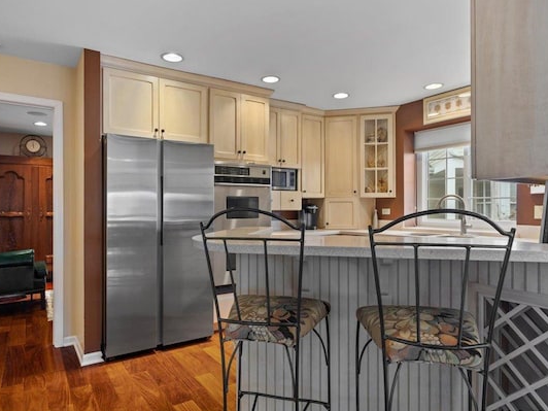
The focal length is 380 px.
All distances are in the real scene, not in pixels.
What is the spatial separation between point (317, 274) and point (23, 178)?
5.80 meters

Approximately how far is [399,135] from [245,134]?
1.96 meters

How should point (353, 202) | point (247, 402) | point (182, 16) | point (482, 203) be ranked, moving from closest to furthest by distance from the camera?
point (247, 402), point (182, 16), point (482, 203), point (353, 202)

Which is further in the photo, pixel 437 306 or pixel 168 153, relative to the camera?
pixel 168 153

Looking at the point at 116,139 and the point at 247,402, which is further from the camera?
the point at 116,139

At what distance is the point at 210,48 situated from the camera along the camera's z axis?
2.82 meters

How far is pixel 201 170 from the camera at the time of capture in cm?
319

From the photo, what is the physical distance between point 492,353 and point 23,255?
4496 millimetres

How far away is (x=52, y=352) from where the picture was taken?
296cm

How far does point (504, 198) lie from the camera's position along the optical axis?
375 centimetres

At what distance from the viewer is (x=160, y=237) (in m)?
2.99

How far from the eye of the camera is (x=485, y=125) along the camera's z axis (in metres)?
1.33

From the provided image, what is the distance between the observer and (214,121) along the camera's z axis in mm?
3473

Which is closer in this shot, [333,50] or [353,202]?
[333,50]

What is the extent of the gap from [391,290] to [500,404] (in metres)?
0.53

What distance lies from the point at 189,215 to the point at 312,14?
177cm

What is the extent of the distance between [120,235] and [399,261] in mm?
2084

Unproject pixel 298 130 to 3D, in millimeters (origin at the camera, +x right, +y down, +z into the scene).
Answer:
(284, -891, 4479)

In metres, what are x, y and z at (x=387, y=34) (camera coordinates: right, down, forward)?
(0.78, -1.17, 2.62)

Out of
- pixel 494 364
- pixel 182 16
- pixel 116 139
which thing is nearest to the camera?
pixel 494 364

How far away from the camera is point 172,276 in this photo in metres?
3.03

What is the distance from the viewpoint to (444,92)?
3.98 m

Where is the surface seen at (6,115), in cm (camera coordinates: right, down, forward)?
(-339, -114, 469)
